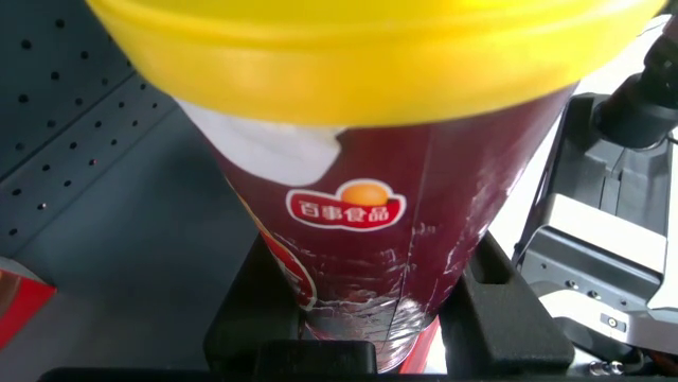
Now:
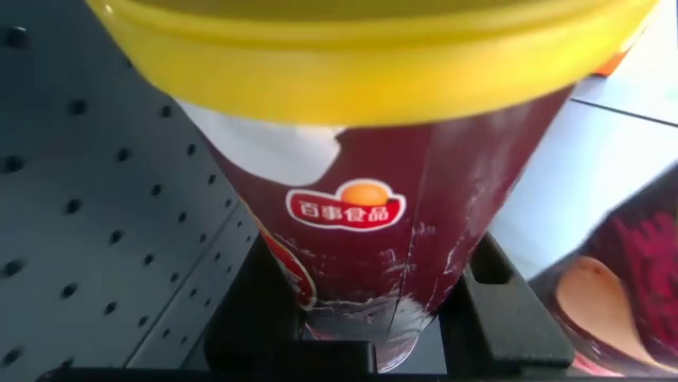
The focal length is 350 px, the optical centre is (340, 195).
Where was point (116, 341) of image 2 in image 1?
[59, 106]
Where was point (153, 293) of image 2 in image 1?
[88, 85]
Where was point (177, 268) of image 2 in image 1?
[108, 78]
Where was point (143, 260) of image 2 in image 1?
[81, 56]
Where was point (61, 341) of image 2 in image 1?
[22, 82]
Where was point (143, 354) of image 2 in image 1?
[80, 131]
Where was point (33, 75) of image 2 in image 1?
out of view
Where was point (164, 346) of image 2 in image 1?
[97, 136]
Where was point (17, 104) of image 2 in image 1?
out of view
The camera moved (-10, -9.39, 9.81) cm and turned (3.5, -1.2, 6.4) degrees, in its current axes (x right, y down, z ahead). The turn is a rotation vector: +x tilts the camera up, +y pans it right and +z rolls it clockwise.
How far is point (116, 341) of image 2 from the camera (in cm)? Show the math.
Same point in image 1: (59, 106)
Lens distortion: small
With the camera's turn undone = (59, 106) rotated by (-3.5, 1.2, -6.4) degrees = (67, 160)
Shift in y = 160 - 341 = -181 px
Pixels from centre = 160 - 195 = -35 px
Depth = (focal length × move down - pixels from centre × move ahead) / shift = (350 × (-9.39) - (-35) × 9.81) / (-181) = (-3286.5 - (-343.35)) / (-181) = -2943.15 / (-181) = 16.3 cm
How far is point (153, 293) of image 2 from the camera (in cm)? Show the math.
Same point in image 1: (88, 85)
Lens distortion: small
With the camera's turn undone = (88, 85) rotated by (-3.5, 1.2, -6.4) degrees = (93, 137)
Shift in y = 137 - 293 = -156 px
Pixels from centre = 137 - 195 = -58 px
Depth = (focal length × move down - pixels from centre × move ahead) / shift = (350 × (-9.39) - (-58) × 9.81) / (-156) = (-3286.5 - (-568.98)) / (-156) = -2717.52 / (-156) = 17.4 cm
